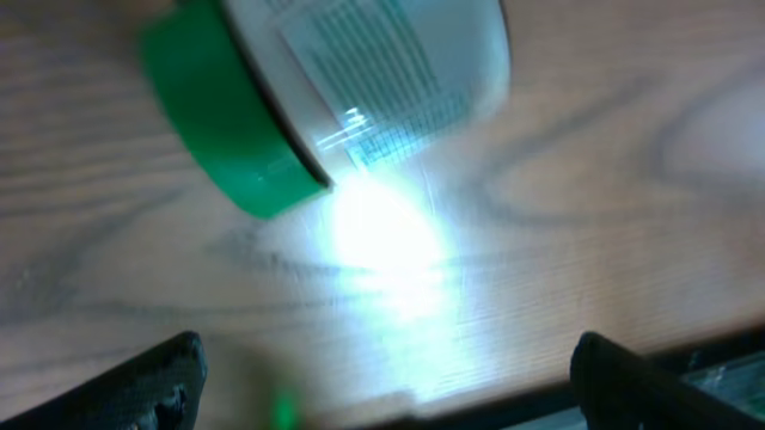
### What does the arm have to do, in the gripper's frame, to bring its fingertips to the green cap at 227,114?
3.5 centimeters left, then 5.4 centimeters up, then 1.8 centimeters forward

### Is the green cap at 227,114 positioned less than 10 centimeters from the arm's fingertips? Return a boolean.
true

